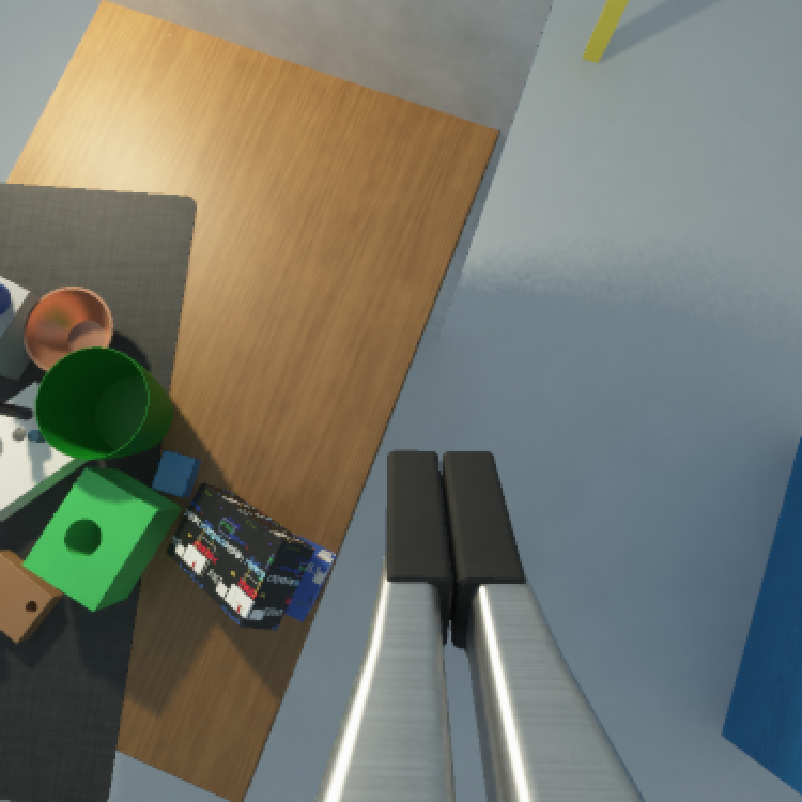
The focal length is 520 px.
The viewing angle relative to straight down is 10 deg.
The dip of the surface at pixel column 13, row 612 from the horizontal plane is 0 deg.
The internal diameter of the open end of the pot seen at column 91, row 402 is 108 mm.
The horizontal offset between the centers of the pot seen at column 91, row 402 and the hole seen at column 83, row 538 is 130 mm.
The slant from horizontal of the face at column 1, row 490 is 1 deg.
